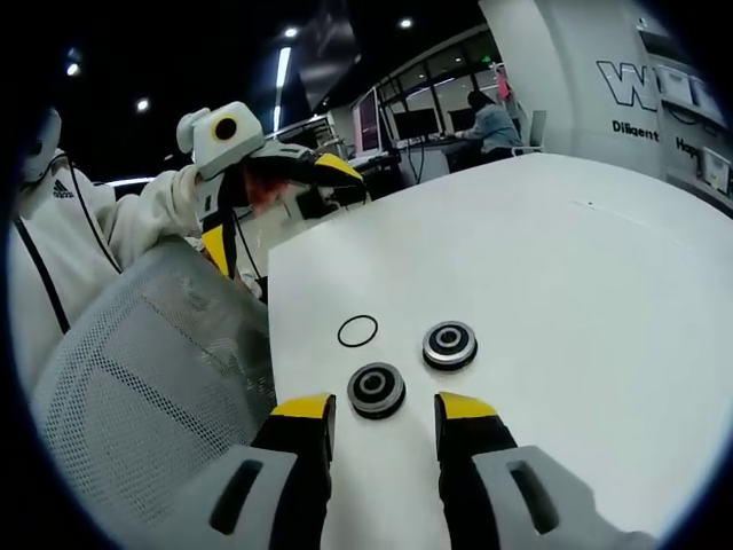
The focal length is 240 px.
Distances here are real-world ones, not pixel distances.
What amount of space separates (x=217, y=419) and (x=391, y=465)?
0.487 ft

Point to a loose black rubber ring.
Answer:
(357, 330)

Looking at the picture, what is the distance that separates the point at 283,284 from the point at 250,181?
194mm

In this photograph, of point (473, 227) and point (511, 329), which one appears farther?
point (473, 227)

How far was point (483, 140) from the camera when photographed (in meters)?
1.67

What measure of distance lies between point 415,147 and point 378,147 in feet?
5.57

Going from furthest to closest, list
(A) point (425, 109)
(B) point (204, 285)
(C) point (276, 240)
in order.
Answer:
(C) point (276, 240) > (A) point (425, 109) > (B) point (204, 285)

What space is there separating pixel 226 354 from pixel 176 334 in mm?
62

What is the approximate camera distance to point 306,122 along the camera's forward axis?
4.26m

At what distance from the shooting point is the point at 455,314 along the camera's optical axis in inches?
8.67

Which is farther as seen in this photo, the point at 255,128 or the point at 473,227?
the point at 473,227

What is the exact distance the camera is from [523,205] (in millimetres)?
379

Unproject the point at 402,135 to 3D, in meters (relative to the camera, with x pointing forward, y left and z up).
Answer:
(2.267, -0.274, 1.567)

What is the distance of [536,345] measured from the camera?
6.31 inches

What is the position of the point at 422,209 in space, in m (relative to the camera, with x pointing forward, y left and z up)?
(0.494, -0.095, 0.153)

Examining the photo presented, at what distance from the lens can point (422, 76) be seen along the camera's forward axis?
3.01 m

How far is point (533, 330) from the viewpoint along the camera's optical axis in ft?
0.57

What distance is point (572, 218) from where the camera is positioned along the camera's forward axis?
0.30 meters
